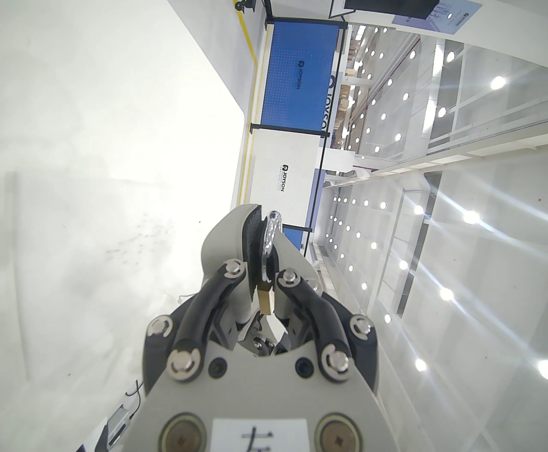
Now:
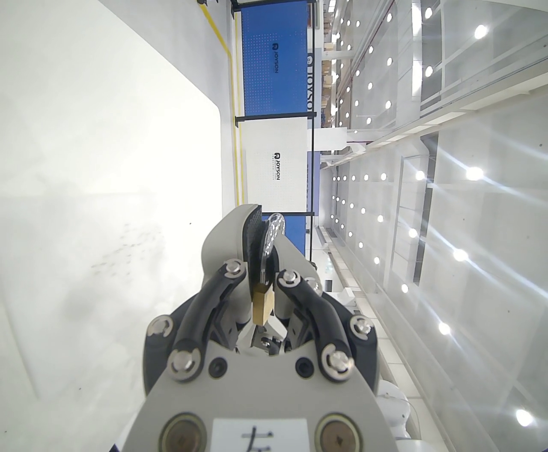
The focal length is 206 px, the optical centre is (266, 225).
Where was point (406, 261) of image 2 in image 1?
[393, 292]
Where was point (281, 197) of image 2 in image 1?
[282, 208]
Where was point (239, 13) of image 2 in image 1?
[272, 26]
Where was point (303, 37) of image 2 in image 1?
[329, 60]
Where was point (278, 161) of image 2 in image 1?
[285, 173]
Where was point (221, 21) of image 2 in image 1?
[254, 30]
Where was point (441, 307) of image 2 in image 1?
[420, 343]
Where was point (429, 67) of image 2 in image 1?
[442, 108]
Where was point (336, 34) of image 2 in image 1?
[359, 62]
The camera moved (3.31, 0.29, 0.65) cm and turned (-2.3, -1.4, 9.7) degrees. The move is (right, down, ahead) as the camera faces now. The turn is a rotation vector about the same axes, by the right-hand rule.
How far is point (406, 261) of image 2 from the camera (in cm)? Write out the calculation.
Same point in image 1: (393, 292)
Lens distortion: small
With the camera's turn undone = (393, 292) rotated by (2.3, 1.4, -9.7) degrees = (408, 261)
Disparity in x = 408 − 406 = 2 px, too small to triangulate
Estimated depth ≈ 584.5 cm
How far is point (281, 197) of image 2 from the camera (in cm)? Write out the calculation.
Same point in image 1: (282, 208)
Lens distortion: small
With the camera's turn undone = (282, 208) rotated by (2.3, 1.4, -9.7) degrees = (283, 197)
Disparity in x = 283 − 281 = 2 px, too small to triangulate
Estimated depth ≈ 327.0 cm
